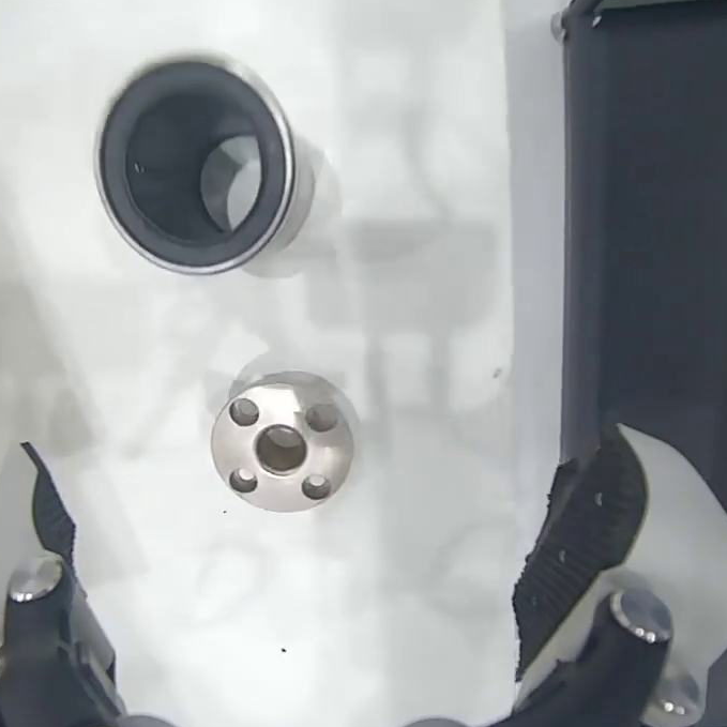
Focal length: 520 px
Q1. Does the width of the round metal flange located at (282, 445) exceed 0.03 m? Reply YES or NO.
A1. YES

Q2. Is the metal cylinder located at (206, 182)'s width under 0.08 m? Reply YES or NO.
A2. YES

